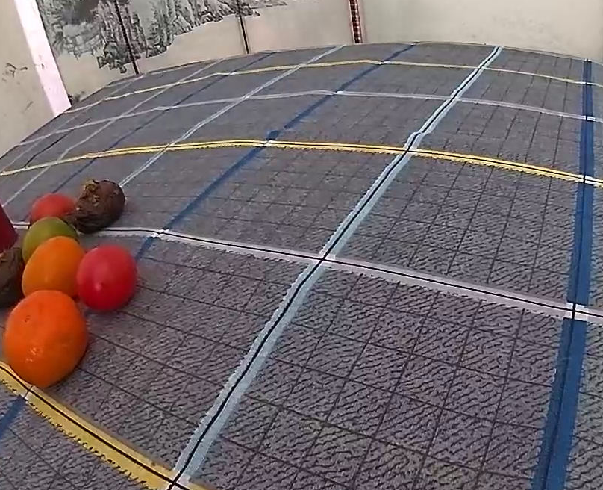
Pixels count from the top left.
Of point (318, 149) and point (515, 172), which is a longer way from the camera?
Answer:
point (318, 149)
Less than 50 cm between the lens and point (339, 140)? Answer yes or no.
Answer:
yes
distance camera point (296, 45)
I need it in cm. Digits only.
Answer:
108.4
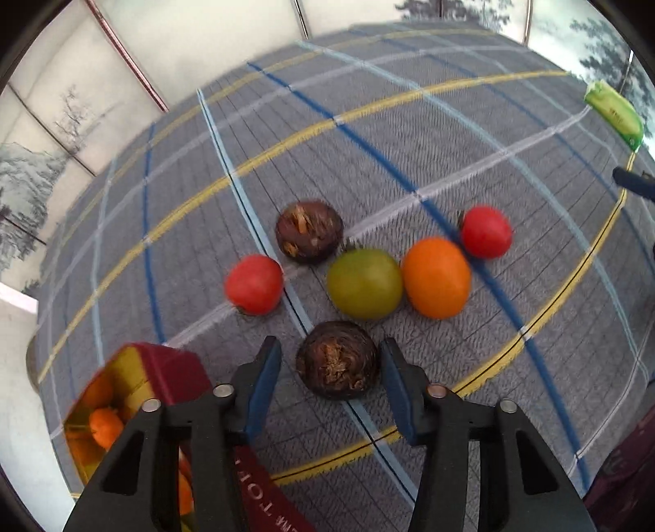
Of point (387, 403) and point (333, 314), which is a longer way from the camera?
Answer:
point (333, 314)
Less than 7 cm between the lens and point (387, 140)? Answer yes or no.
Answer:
no
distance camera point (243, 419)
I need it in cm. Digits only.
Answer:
6.5
